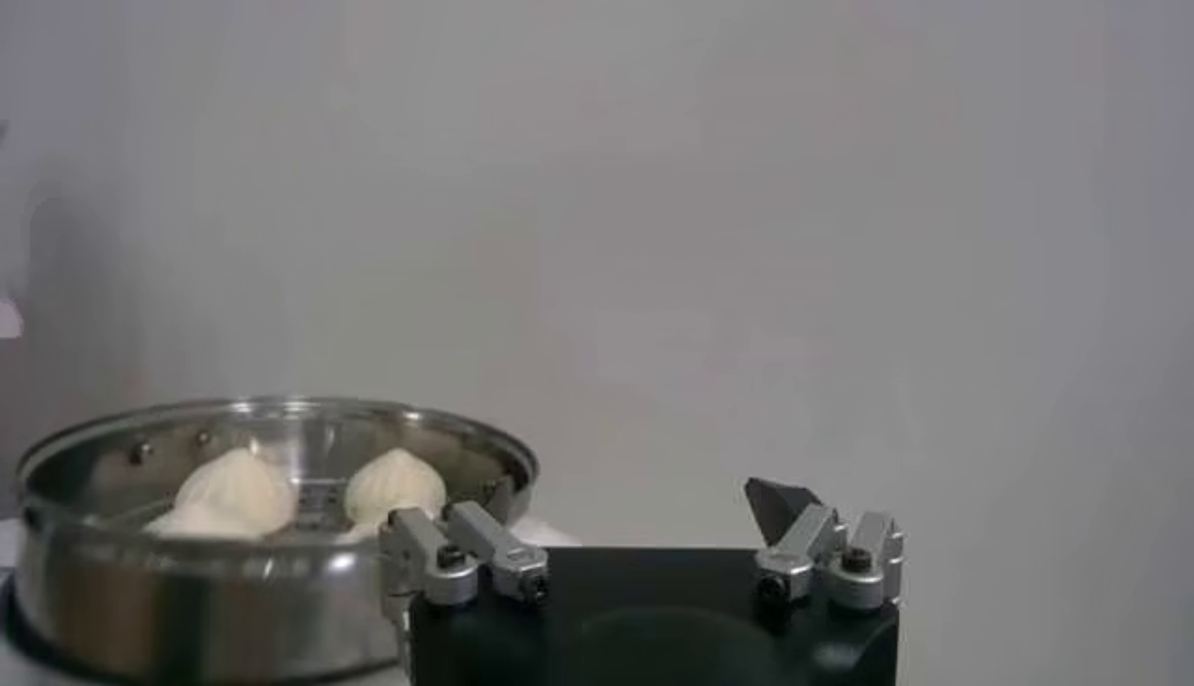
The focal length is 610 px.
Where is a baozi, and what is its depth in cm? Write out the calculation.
Pixel: (396, 481)
Edge pixels: (348, 488), (443, 481)
Size in the image = √((443 − 348)² + (488 − 481)²) = 95 px
True size ≈ 6.9 cm
Distance from the camera = focal length × true size ÷ size in the image = 610 × 6.9 ÷ 95 = 44.3 cm
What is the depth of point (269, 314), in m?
0.67
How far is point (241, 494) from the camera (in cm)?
41.7
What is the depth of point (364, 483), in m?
0.45
